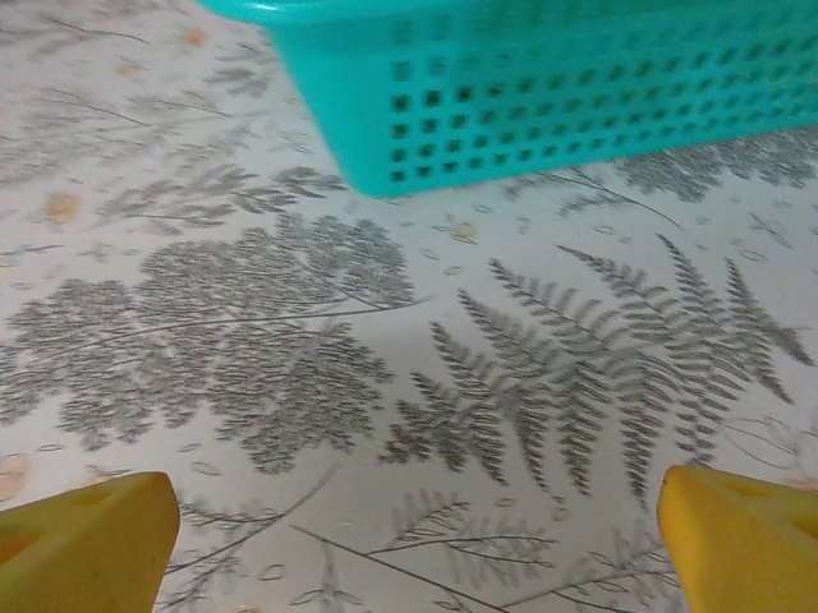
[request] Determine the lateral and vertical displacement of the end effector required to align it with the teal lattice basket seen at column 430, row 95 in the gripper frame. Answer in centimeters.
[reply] right 0.5 cm and up 6.6 cm
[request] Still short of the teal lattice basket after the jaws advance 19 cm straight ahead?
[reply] no
